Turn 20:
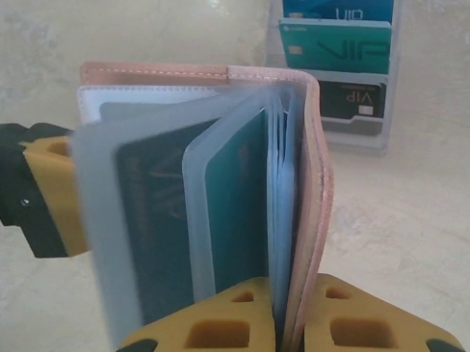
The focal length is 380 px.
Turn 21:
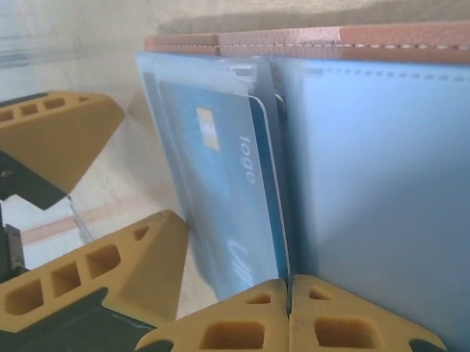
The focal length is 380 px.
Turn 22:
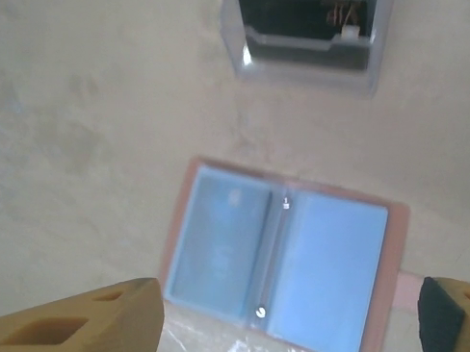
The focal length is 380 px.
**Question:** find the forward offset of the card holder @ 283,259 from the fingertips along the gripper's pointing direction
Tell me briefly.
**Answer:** About 0.127 m, forward only.

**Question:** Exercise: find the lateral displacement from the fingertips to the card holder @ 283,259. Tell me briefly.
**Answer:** Estimate: 0.006 m to the left.

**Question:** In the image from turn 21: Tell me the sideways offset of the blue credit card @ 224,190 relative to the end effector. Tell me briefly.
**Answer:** Best guess: 0.019 m to the left.

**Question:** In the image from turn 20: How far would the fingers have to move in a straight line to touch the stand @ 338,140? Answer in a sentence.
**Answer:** I'd put it at 0.249 m.

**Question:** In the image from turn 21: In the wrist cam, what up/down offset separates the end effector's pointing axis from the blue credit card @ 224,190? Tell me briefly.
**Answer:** Just 0.017 m up.

